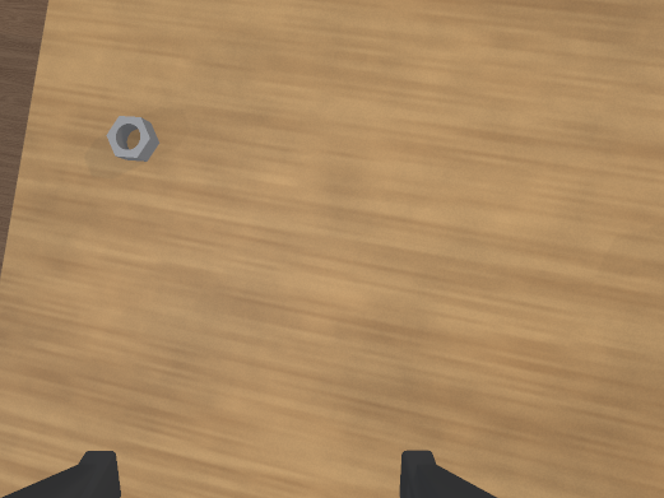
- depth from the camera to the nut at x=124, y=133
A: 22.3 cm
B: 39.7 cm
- A: 22.3 cm
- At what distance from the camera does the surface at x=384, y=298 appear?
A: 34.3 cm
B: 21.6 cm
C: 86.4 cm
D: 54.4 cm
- B: 21.6 cm
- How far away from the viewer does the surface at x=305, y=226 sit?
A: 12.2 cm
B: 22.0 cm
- B: 22.0 cm
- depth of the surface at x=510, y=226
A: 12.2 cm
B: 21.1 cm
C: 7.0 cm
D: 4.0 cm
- B: 21.1 cm
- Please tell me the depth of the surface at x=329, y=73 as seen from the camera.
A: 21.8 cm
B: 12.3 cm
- A: 21.8 cm
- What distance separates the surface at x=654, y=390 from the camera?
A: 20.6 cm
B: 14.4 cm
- A: 20.6 cm
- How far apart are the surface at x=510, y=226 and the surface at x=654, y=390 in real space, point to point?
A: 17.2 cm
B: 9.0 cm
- B: 9.0 cm
